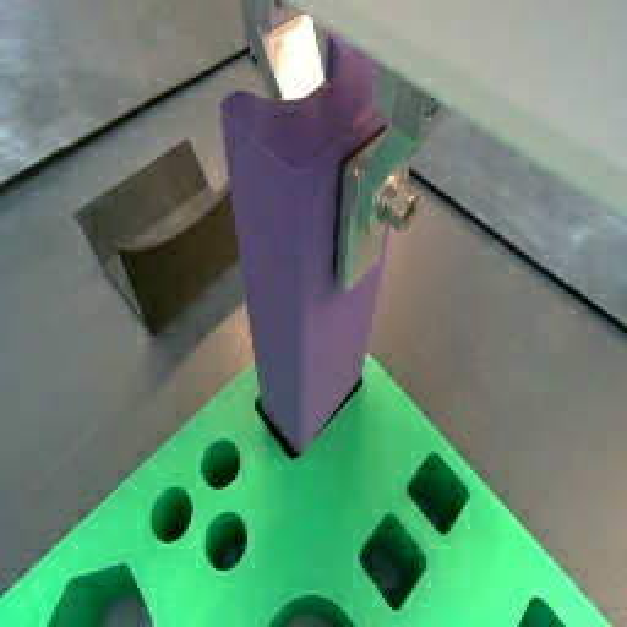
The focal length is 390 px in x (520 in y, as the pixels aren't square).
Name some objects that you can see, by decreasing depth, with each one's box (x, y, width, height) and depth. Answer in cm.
dark brown curved block: [76, 142, 162, 191], 36.1 cm
green board with holes: [0, 360, 607, 267], 20.3 cm

